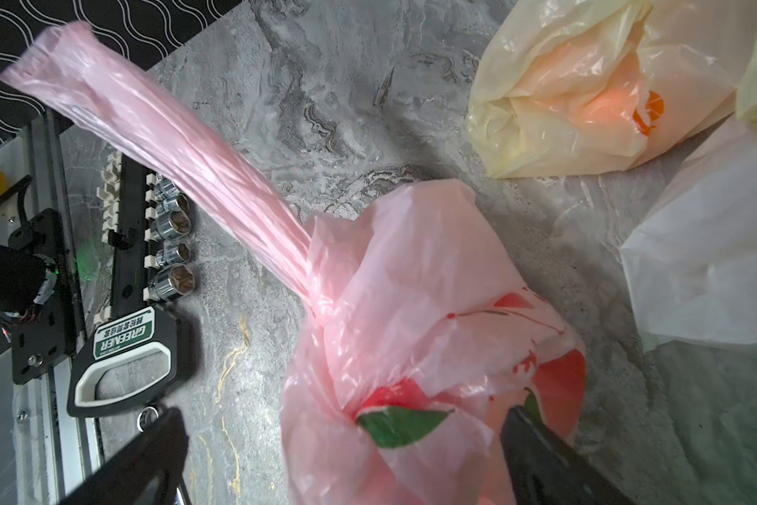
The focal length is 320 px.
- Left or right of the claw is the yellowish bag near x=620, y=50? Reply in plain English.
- To line up with the yellowish bag near x=620, y=50, the gripper must shift right.
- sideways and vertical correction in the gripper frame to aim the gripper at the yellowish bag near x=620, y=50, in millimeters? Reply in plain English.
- The sideways and vertical offset from the gripper's axis to the yellowish bag near x=620, y=50 is 169 millimeters to the right and 100 millimeters up.
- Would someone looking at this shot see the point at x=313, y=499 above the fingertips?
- No.
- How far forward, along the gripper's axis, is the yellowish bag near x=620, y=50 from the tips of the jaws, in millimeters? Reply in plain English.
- Ignoring sideways offset, the yellowish bag near x=620, y=50 is ahead of the fingertips along the gripper's axis by 168 millimeters.
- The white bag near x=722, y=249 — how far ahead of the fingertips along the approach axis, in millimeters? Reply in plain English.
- In the gripper's forward direction, the gap from the tips to the white bag near x=722, y=249 measures 88 millimeters.
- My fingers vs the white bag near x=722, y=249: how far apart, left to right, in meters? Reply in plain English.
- The TCP must translate sideways to align with the white bag near x=722, y=249, by 0.20 meters to the right.
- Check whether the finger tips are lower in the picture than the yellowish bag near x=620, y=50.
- Yes.
